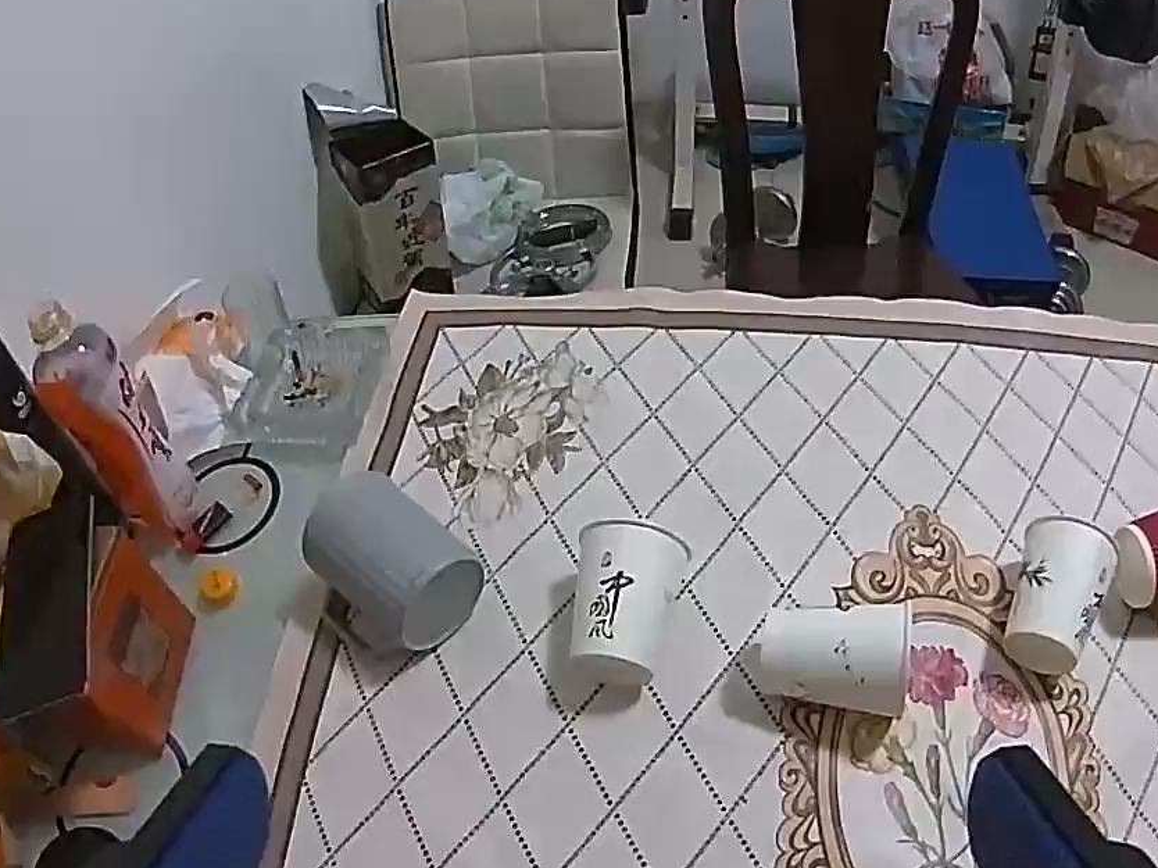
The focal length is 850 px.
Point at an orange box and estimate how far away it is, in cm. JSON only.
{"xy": [129, 656], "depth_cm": 49.7}
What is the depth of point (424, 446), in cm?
67.7
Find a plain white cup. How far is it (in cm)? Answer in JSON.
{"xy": [836, 656], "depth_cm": 47.7}
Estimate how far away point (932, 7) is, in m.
1.82
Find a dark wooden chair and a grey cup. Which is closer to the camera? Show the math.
Dark wooden chair: pixel (836, 103), depth: about 117.0 cm
Grey cup: pixel (392, 565), depth: about 51.7 cm
Comparison: 51.7 < 117.0
Closer: grey cup
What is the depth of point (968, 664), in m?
0.53
